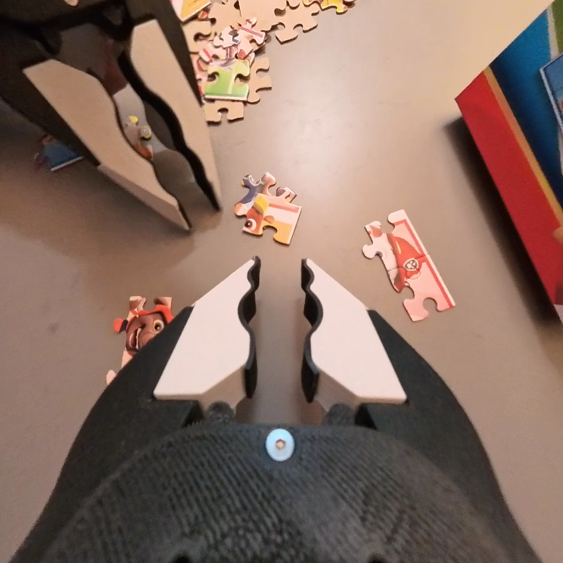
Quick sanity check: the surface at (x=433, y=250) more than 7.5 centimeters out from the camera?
Yes

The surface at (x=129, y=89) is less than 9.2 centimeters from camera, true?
No

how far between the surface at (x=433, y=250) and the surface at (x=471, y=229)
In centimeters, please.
3.3 centimeters

